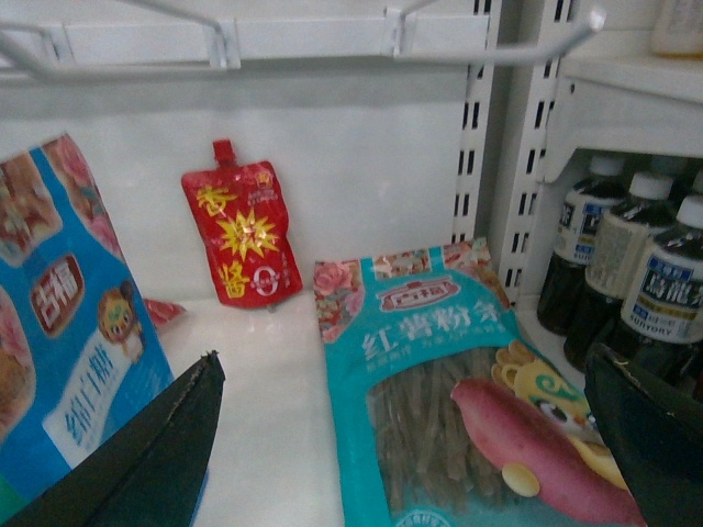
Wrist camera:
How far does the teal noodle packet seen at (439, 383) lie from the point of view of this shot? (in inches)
It's 12.6 in away.
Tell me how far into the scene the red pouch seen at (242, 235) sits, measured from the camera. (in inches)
17.8 in from the camera.
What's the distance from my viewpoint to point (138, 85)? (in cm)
It's about 38.7 cm away.
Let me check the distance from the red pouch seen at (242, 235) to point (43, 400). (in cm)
I get 29.1 cm.
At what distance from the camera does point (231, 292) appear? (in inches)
I'd estimate 18.5 in.
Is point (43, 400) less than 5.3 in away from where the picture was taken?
No.
